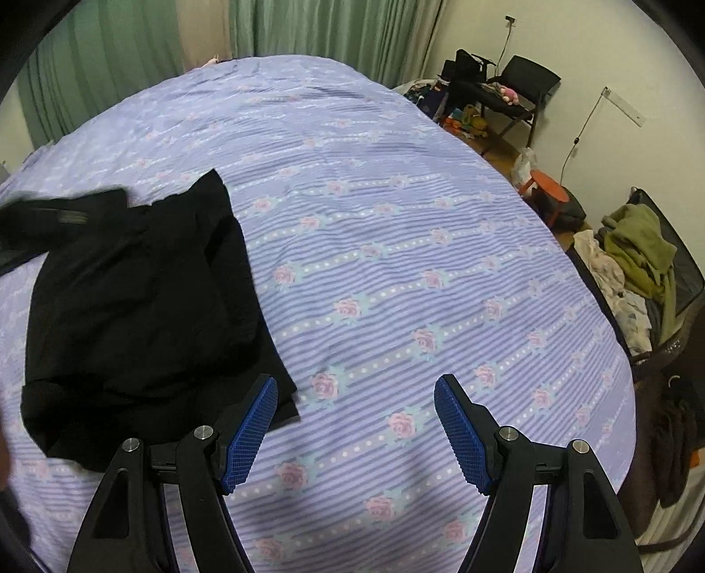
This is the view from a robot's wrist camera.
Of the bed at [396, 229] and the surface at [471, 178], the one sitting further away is the surface at [471, 178].
